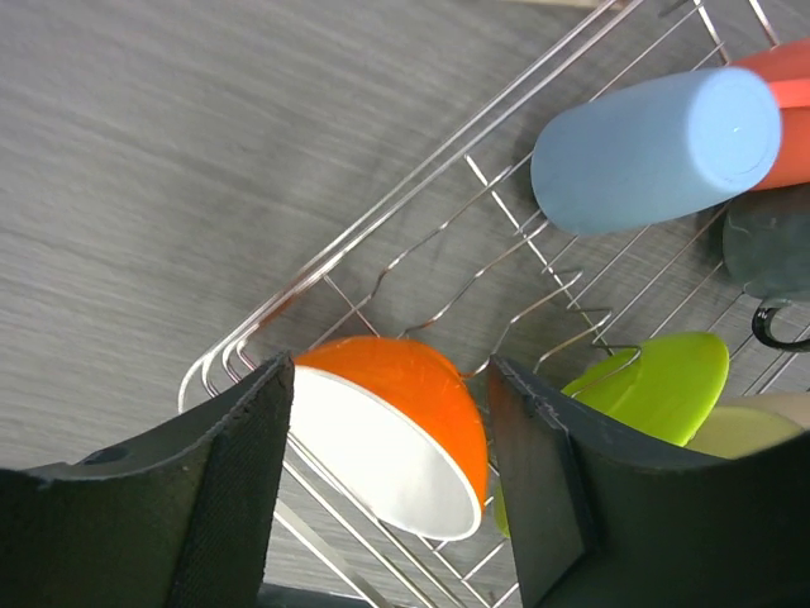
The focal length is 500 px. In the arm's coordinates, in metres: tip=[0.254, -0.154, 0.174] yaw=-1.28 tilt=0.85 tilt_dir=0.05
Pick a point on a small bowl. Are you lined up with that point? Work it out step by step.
Small bowl: at (398, 392)
Where the gripper would land if lowered vertically: (354, 340)
Error right in the image ≈ 0.012 m
Error up in the image ≈ -0.017 m
Image right, in the arm's axes = (cos(yaw), sin(yaw)) = (cos(-1.28), sin(-1.28)) = (0.287, -0.958)
Image up, in the arm's axes = (-sin(yaw), cos(yaw)) = (0.958, 0.287)
Move = error right × image right + error up × image up = 0.012 × (0.287, -0.958) + (-0.017) × (0.958, 0.287) = (-0.013, -0.016) m
Goal = tip + move = (0.254, -0.154) + (-0.013, -0.016) = (0.241, -0.170) m
Distance to move = √((-0.013)² + (-0.016)²) = 0.021 m
Lined up (within 0.02 m)? 0.021 ≥ 0.02, so no
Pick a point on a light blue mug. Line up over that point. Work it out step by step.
Light blue mug: at (662, 148)
Where the gripper would land if lowered vertically: (354, 340)
Error right in the image ≈ 0.128 m
Error up in the image ≈ 0.082 m
Image right, in the arm's axes = (cos(yaw), sin(yaw)) = (cos(-1.28), sin(-1.28)) = (0.287, -0.958)
Image up, in the arm's axes = (-sin(yaw), cos(yaw)) = (0.958, 0.287)
Move = error right × image right + error up × image up = 0.128 × (0.287, -0.958) + 0.082 × (0.958, 0.287) = (0.115, -0.099) m
Goal = tip + move = (0.254, -0.154) + (0.115, -0.099) = (0.369, -0.253) m
Distance to move = √(0.115² + (-0.099)²) = 0.152 m
Lined up to begin with (within 0.02 m)? 0.152 ≥ 0.02, so no
